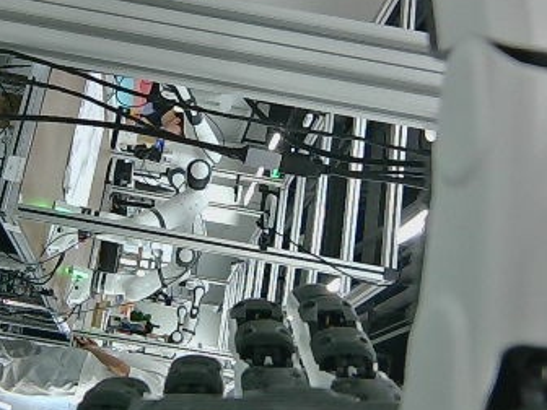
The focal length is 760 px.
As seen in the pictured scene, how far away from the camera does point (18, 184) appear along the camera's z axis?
7.146ft

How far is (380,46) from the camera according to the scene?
1.730 ft

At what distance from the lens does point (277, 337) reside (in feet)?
0.657

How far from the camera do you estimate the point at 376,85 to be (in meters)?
0.523

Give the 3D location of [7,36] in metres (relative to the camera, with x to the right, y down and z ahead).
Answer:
(-0.178, -0.113, 0.490)

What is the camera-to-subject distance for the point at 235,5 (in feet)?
1.695

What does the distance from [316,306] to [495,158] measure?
0.495 feet

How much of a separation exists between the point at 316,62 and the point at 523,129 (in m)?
0.449

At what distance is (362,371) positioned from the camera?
18.7cm

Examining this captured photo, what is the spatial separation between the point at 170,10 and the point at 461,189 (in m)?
0.456

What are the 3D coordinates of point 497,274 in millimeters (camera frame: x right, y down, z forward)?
(21, 6, 73)

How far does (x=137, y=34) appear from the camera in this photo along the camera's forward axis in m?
0.499

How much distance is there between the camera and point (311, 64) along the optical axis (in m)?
0.515

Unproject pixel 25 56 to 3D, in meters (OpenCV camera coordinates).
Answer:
(-0.167, -0.101, 0.495)

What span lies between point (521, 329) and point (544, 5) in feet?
0.105

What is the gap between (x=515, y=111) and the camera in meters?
0.076
